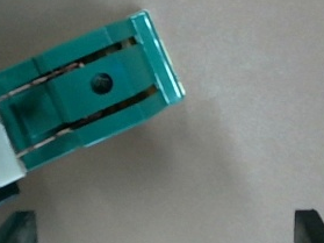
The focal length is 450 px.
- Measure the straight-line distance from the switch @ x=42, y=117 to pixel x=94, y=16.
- 58 mm
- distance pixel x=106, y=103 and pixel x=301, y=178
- 118 mm
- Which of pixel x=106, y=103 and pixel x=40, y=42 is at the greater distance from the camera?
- pixel x=40, y=42
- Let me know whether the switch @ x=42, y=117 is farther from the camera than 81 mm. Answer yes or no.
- yes
